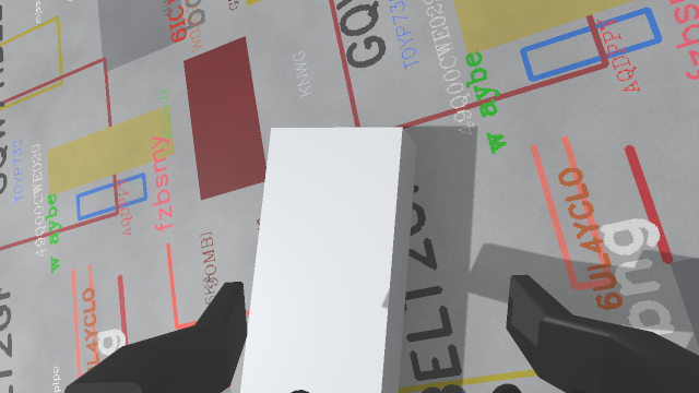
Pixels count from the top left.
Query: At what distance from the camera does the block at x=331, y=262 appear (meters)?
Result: ~0.159m
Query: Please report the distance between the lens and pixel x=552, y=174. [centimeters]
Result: ~16.6cm
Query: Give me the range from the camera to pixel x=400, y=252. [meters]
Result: ~0.164m
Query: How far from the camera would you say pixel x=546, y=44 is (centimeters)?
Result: ~17.3cm
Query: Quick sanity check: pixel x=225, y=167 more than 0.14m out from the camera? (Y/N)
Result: Y
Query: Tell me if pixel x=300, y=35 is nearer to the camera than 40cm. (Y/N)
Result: Y
